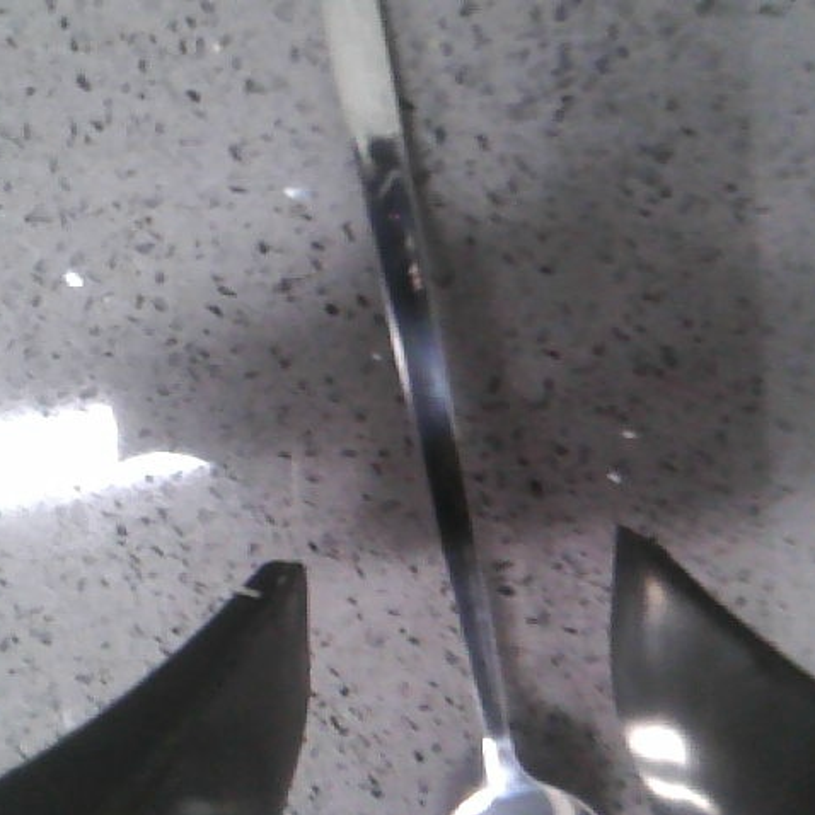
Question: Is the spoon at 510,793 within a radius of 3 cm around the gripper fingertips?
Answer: no

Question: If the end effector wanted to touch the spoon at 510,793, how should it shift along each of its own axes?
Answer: 0.9 cm to the right, 6.2 cm down, 3.0 cm forward

